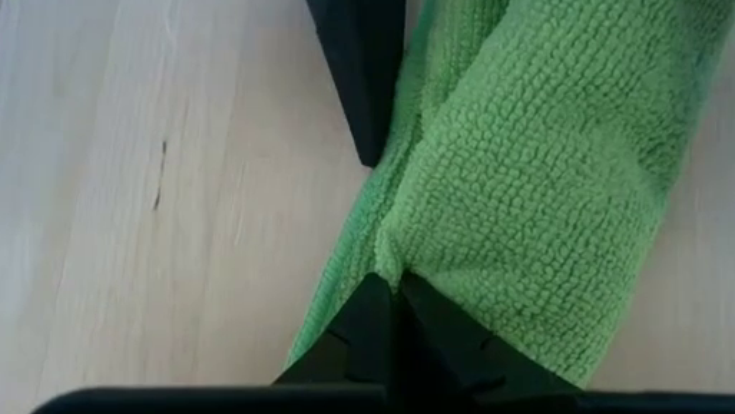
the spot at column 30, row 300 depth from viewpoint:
0.132m
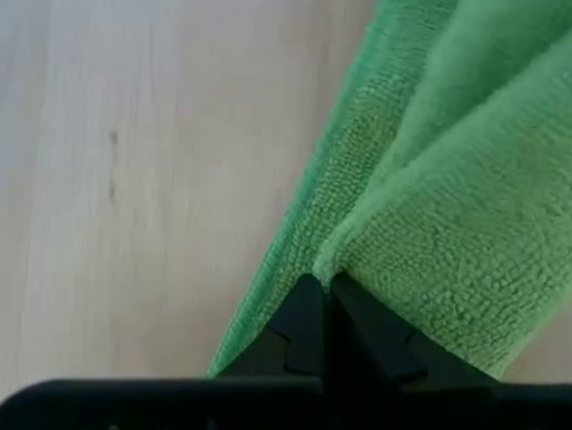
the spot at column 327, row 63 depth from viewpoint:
0.101m
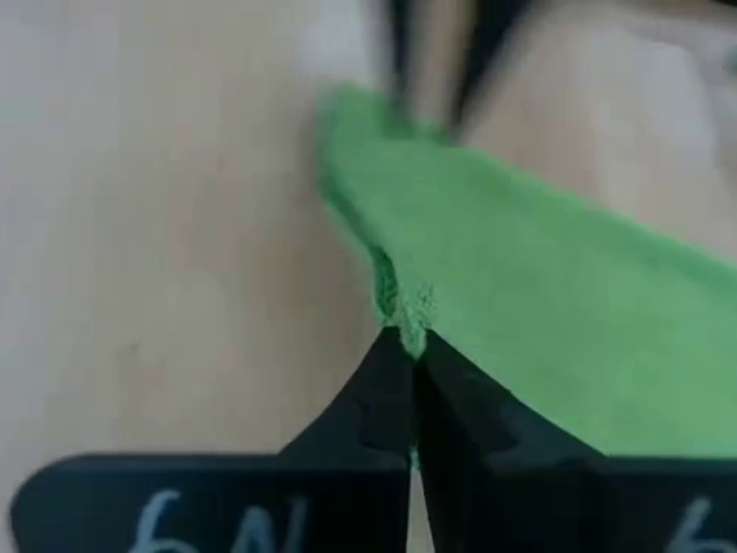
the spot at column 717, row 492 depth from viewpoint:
0.034m
